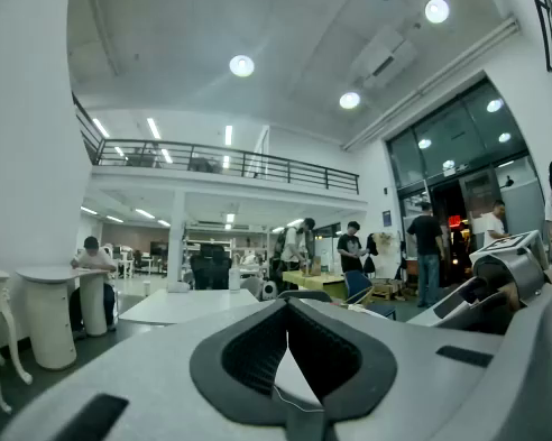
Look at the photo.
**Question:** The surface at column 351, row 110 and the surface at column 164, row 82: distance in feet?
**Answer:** 19.2 ft.

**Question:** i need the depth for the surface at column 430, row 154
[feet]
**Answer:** 11.4 ft.

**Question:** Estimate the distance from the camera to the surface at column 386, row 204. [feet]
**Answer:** 15.0 ft.

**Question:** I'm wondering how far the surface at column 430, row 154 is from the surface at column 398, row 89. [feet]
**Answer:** 6.9 ft.

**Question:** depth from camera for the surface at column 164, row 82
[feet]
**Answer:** 11.2 ft.

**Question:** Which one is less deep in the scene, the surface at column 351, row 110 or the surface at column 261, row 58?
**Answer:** The surface at column 261, row 58.

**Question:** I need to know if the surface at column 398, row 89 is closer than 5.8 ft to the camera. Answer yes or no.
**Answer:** No.

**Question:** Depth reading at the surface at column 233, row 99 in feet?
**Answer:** 14.2 ft.

